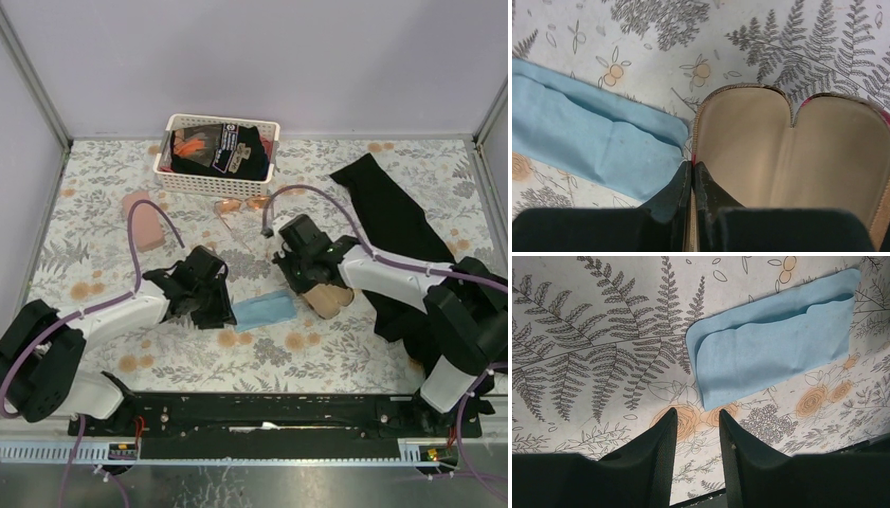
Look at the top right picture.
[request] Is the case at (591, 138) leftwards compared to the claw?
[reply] Yep.
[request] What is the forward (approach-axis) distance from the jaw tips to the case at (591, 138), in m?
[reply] 0.034 m.
